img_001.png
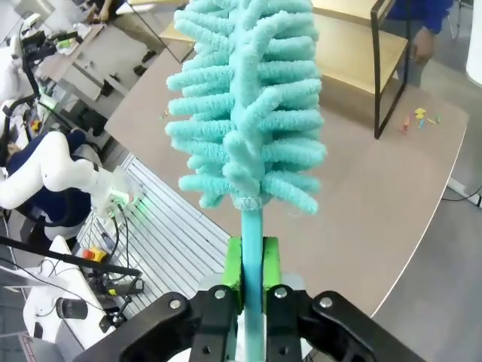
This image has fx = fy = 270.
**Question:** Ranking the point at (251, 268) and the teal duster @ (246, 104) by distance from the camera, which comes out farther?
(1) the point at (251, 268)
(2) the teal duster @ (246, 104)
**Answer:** 1

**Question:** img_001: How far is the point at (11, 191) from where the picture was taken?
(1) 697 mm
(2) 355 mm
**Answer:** 1

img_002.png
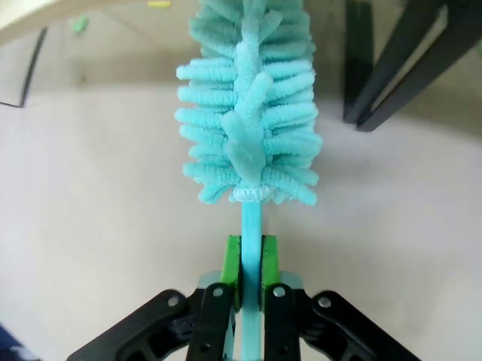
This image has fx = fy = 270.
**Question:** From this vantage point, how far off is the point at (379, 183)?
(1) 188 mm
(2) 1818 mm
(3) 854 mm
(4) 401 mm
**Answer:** 1

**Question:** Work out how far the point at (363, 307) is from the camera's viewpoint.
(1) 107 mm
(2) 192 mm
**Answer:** 2

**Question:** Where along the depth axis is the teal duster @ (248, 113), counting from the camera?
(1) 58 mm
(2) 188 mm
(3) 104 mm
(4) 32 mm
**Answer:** 3

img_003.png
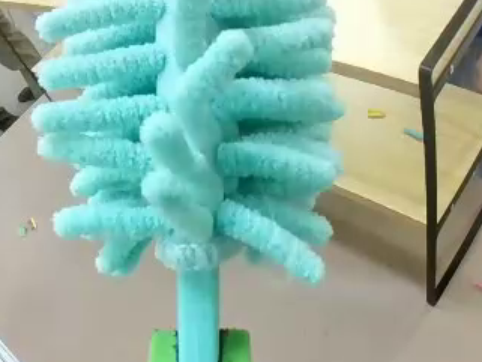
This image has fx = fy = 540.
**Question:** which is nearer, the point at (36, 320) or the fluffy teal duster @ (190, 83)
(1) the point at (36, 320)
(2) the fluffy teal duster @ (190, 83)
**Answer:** 2

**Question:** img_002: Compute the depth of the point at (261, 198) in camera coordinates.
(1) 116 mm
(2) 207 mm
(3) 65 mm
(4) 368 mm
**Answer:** 1

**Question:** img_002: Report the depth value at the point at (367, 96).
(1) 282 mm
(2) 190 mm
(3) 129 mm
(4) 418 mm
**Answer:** 3

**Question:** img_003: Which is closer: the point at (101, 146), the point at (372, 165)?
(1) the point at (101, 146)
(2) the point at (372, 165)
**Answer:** 1

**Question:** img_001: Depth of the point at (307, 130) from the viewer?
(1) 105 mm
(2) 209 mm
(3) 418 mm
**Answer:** 1

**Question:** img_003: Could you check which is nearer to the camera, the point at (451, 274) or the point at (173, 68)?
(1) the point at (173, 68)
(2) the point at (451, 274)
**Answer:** 1

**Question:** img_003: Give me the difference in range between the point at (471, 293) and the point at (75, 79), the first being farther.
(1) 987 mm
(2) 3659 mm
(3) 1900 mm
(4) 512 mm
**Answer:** 4

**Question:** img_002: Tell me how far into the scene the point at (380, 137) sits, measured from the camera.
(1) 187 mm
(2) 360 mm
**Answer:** 1

